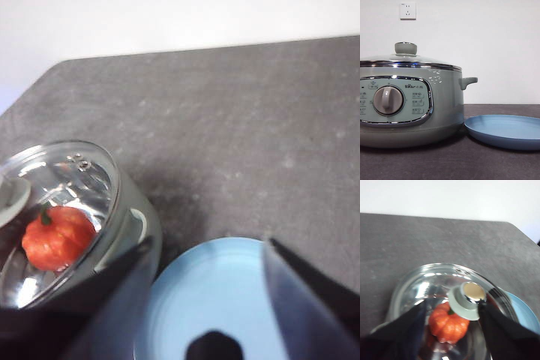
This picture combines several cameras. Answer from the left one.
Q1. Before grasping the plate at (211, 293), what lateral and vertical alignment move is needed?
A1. Right by 0.1 inches and down by 7.8 inches

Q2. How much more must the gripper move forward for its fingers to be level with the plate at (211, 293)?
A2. 8.1 inches

